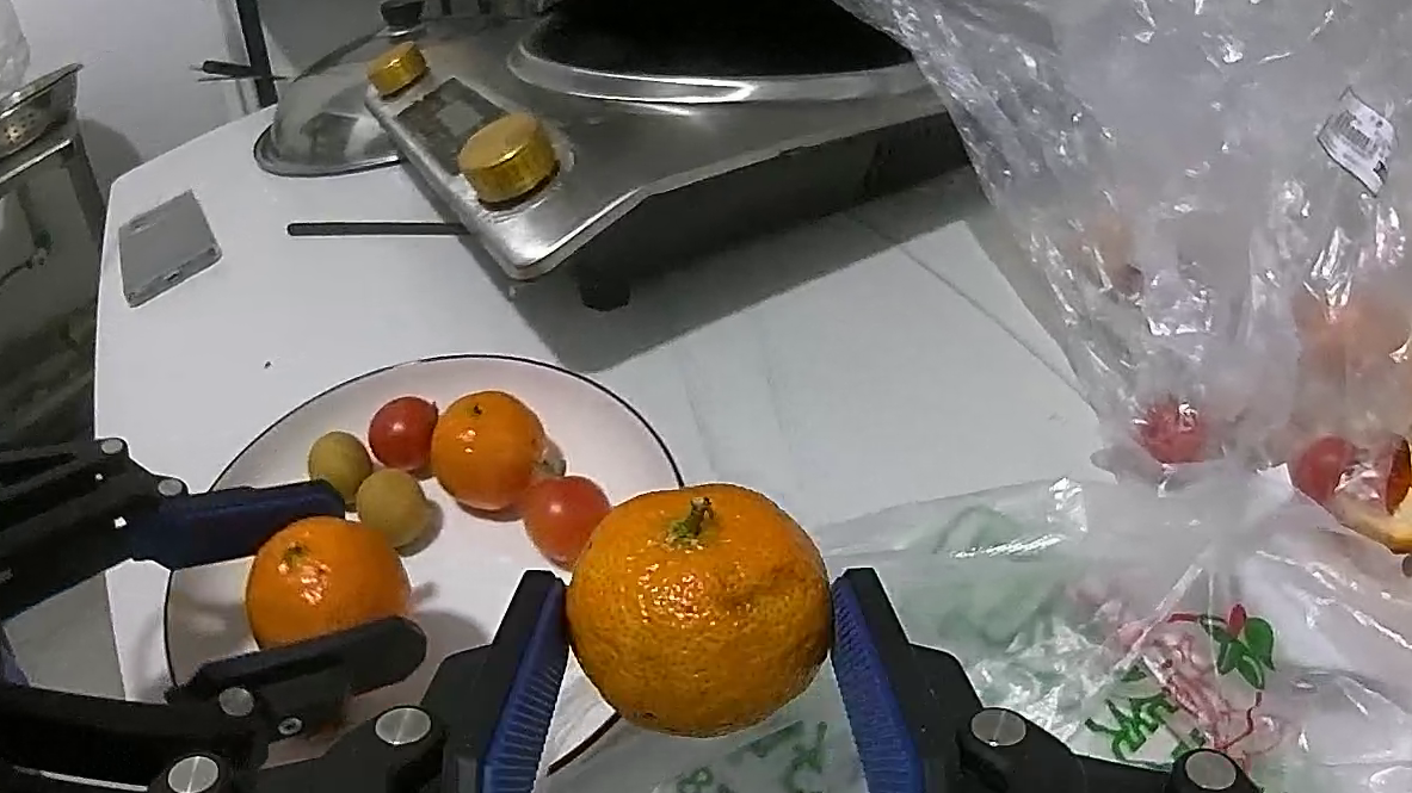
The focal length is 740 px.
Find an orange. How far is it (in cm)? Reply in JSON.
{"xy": [697, 595], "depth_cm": 10.5}
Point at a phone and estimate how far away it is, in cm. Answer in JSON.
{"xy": [167, 240], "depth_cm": 43.8}
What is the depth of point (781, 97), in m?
0.333
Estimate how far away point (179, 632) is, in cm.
18.3
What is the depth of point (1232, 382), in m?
0.223
